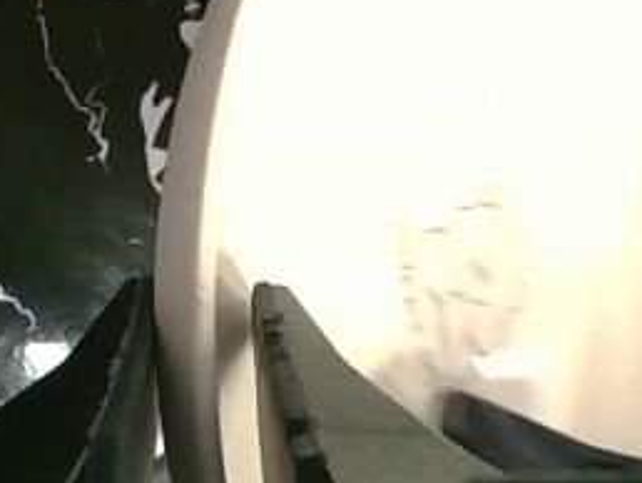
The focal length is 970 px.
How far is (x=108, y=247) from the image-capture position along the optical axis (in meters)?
0.224

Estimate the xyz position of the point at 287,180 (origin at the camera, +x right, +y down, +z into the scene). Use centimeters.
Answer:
(-0.5, -0.9, 14.9)

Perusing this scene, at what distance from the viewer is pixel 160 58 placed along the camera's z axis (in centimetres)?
21.3

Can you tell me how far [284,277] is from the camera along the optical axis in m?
0.152

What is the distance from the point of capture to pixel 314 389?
3.89 inches

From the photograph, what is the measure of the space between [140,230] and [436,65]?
0.086m

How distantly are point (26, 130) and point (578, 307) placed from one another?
133 mm

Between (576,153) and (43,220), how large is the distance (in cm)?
12.0

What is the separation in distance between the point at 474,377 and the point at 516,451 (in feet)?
0.152

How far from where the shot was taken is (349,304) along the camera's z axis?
0.168m

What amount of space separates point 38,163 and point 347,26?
8.3 centimetres

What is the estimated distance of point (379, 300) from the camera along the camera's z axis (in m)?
0.175

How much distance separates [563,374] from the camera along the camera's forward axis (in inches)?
9.13

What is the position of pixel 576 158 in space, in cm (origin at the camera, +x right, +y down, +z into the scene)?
(5.7, -1.9, 22.5)

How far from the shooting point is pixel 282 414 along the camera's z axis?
0.093 meters

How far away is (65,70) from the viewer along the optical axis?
198 mm

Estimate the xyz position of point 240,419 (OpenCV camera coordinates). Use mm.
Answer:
(-12, 26, 142)
